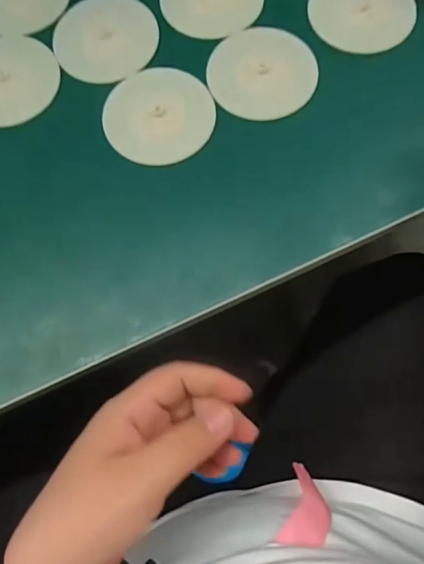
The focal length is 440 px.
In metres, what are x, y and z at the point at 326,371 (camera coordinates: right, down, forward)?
(0.139, 0.110, 0.533)

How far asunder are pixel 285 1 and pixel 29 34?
0.702 feet

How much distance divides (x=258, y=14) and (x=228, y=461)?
0.35 m

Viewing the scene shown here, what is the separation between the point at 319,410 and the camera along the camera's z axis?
0.52 meters

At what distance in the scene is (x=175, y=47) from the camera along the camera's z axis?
36.2 cm

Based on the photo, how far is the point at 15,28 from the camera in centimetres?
36.1

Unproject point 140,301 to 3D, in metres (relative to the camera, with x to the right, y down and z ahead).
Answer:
(-0.051, 0.014, 0.308)

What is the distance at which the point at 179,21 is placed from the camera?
367mm

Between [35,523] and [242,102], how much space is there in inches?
12.48

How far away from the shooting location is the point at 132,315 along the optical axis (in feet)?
0.99

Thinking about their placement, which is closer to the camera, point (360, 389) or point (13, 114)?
point (13, 114)

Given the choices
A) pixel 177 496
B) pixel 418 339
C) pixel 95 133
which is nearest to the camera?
pixel 95 133

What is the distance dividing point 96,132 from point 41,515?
0.26 meters

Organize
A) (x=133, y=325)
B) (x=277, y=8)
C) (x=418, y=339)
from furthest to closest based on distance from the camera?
(x=418, y=339) → (x=277, y=8) → (x=133, y=325)

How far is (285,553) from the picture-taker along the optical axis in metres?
0.29

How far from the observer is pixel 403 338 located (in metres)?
0.52

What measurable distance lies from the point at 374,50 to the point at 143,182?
215 mm

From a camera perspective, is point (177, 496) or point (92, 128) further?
point (177, 496)

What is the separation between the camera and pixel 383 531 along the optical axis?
0.36 metres

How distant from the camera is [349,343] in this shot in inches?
21.05

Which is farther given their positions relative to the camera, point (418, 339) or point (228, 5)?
point (418, 339)

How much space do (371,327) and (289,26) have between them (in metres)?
0.34

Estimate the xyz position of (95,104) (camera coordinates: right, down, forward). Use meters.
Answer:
(-0.092, -0.139, 0.344)
